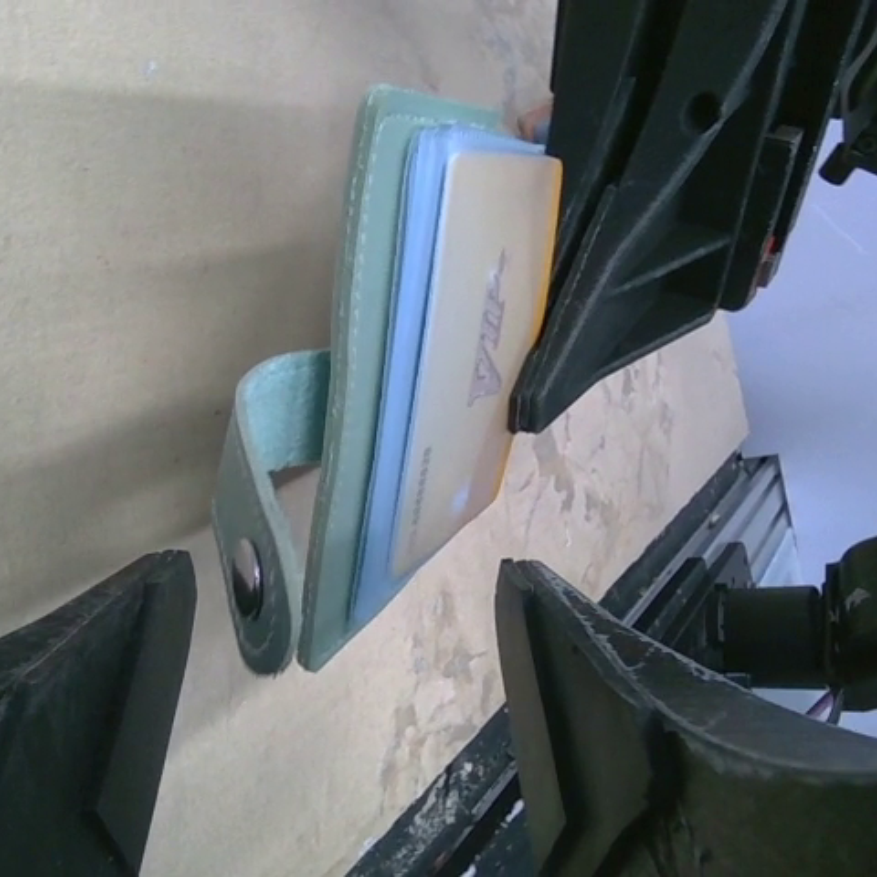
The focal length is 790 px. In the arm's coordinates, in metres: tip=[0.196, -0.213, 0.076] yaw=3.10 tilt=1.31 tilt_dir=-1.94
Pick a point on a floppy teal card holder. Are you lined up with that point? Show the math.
Floppy teal card holder: pixel (335, 538)
Where the gripper would land if lowered vertically: (343, 572)
Gap right in the image: about -0.008 m
Gap up in the image: about 0.005 m
Image right, in the arm's axes = (cos(yaw), sin(yaw)) = (cos(3.10), sin(3.10)) = (-0.999, 0.042)
Image up, in the arm's axes = (-sin(yaw), cos(yaw)) = (-0.042, -0.999)
Move = gap right * image right + gap up * image up = -0.008 * (-0.999, 0.042) + 0.005 * (-0.042, -0.999) = (0.008, -0.005) m
New position = tip + move = (0.196, -0.213) + (0.008, -0.005) = (0.204, -0.218) m
Distance to move = sqrt(0.008^2 + (-0.005)^2) = 0.009 m
Lined up (within 0.02 m)? 0.009 < 0.02, so yes
